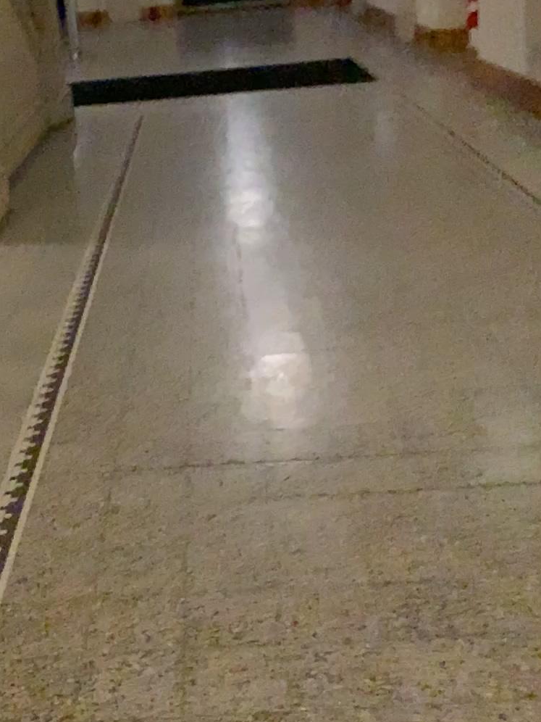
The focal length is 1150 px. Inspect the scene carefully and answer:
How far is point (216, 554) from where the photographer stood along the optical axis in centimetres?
265

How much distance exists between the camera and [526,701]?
7.05 ft

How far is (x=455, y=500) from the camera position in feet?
9.29

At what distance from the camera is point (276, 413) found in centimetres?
335

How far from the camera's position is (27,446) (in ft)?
10.6

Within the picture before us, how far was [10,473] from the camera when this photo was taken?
3.07 metres

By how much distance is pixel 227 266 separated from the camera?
15.3 ft

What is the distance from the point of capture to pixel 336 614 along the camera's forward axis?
7.92 feet

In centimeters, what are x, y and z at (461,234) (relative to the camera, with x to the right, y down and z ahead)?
(80, -54, 491)

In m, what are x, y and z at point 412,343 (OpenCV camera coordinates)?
(0.46, -0.06, 3.79)

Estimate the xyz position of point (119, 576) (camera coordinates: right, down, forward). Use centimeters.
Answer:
(-33, 47, 258)

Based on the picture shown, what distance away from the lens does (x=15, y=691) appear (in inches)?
87.0
